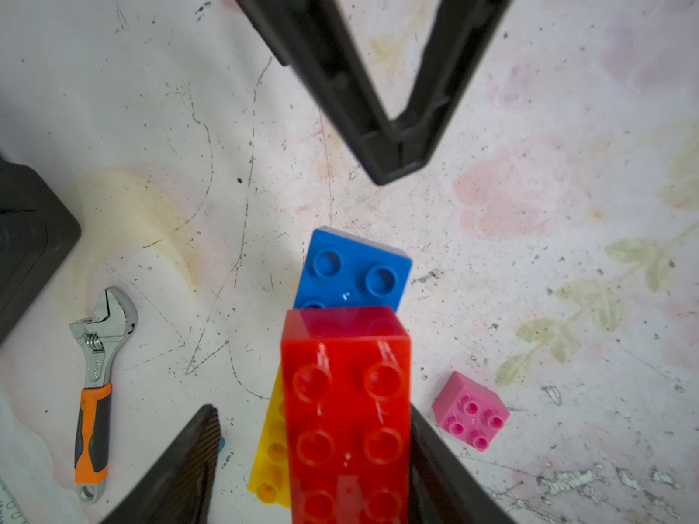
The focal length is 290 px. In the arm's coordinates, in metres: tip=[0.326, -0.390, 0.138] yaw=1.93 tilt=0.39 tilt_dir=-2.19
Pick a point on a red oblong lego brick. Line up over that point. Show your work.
Red oblong lego brick: at (346, 348)
Where the gripper would land: (307, 421)
Offset right in the picture ≈ 0.013 m
Offset up in the picture ≈ 0.032 m
Picture right, in the arm's axes = (cos(yaw), sin(yaw)) = (cos(1.93), sin(1.93)) = (-0.352, 0.936)
Picture up, in the arm's axes = (-sin(yaw), cos(yaw)) = (-0.936, -0.352)
Move = offset right * picture right + offset up * picture up = 0.013 * (-0.352, 0.936) + 0.032 * (-0.936, -0.352) = (-0.035, 0.001) m
New position = tip + move = (0.326, -0.390) + (-0.035, 0.001) = (0.291, -0.389) m
Length of the move = sqrt((-0.035)^2 + 0.001^2) = 0.035 m
Lined up before moving (within 0.02 m)? 0.035 >= 0.02, so no
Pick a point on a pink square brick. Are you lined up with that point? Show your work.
Pink square brick: at (471, 411)
Where the gripper would land: (307, 421)
Offset right in the picture ≈ 0.082 m
Offset up in the picture ≈ -0.054 m (measured parallel to the ground, though from here the point appears above the landing spot)
Picture right, in the arm's axes = (cos(yaw), sin(yaw)) = (cos(1.93), sin(1.93)) = (-0.352, 0.936)
Picture up, in the arm's axes = (-sin(yaw), cos(yaw)) = (-0.936, -0.352)
Move = offset right * picture right + offset up * picture up = 0.082 * (-0.352, 0.936) + (-0.054) * (-0.936, -0.352) = (0.022, 0.096) m
New position = tip + move = (0.326, -0.390) + (0.022, 0.096) = (0.348, -0.294) m
Length of the move = sqrt(0.022^2 + 0.096^2) = 0.098 m
Lined up (within 0.02 m)? 0.098 >= 0.02, so no
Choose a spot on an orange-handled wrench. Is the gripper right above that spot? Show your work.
Orange-handled wrench: at (101, 333)
Where the gripper would land: (307, 421)
Offset right in the picture ≈ -0.194 m
Offset up in the picture ≈ -0.030 m (measured parallel to the ground, though from here the point appears above the landing spot)
Picture right, in the arm's axes = (cos(yaw), sin(yaw)) = (cos(1.93), sin(1.93)) = (-0.352, 0.936)
Picture up, in the arm's axes = (-sin(yaw), cos(yaw)) = (-0.936, -0.352)
Move = offset right * picture right + offset up * picture up = -0.194 * (-0.352, 0.936) + (-0.030) * (-0.936, -0.352) = (0.096, -0.171) m
New position = tip + move = (0.326, -0.390) + (0.096, -0.171) = (0.422, -0.561) m
Length of the move = sqrt(0.096^2 + (-0.171)^2) = 0.196 m
Lined up (within 0.02 m)? 0.196 >= 0.02, so no
